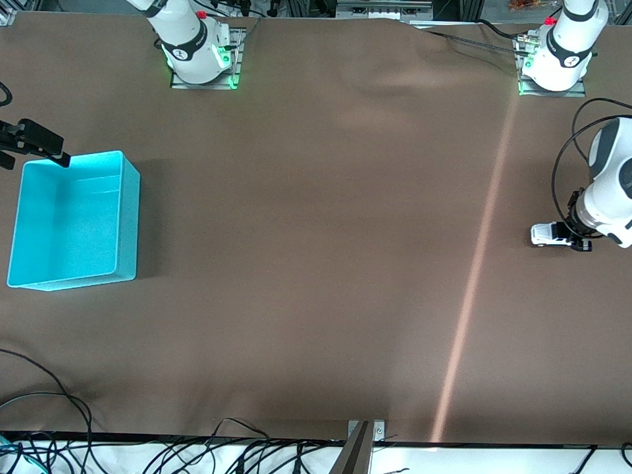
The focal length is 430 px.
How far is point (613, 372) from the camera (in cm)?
99.8
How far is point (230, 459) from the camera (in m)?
0.95
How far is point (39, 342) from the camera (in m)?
1.02
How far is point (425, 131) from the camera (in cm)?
120.1
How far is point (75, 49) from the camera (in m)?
1.29
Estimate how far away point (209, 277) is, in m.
1.07
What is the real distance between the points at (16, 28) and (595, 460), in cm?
198.8
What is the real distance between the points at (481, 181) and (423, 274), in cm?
30.5
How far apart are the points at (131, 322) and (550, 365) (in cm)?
99.8
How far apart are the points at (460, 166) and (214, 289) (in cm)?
71.4
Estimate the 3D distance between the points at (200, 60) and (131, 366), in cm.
82.0
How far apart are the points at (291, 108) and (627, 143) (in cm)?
85.9
